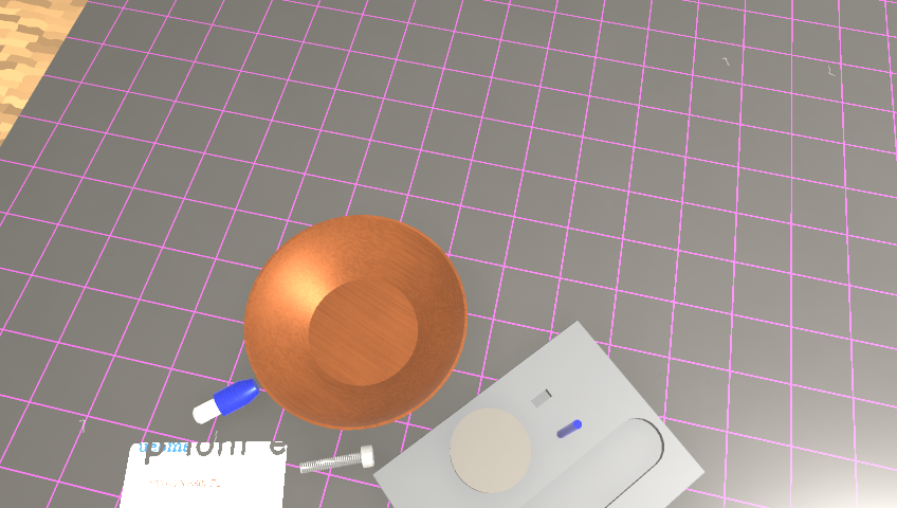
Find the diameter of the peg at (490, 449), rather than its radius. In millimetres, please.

43mm

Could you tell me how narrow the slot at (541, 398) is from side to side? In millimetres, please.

5mm

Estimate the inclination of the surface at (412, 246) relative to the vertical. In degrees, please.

37 degrees

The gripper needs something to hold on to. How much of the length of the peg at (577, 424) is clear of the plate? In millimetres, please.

44mm

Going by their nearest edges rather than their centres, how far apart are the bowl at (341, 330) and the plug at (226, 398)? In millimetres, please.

18mm

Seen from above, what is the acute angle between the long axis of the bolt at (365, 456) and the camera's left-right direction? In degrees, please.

10 degrees

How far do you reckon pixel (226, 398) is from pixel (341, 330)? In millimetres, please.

72mm

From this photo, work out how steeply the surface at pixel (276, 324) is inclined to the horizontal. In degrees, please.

49 degrees

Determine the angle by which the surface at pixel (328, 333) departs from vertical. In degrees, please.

90 degrees

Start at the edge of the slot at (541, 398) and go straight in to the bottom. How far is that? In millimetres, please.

4mm

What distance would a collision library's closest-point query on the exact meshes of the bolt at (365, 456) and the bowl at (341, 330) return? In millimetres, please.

19mm

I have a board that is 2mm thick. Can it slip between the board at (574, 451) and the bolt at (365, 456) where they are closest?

yep

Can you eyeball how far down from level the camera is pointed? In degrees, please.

67 degrees

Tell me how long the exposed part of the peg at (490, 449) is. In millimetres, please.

7mm

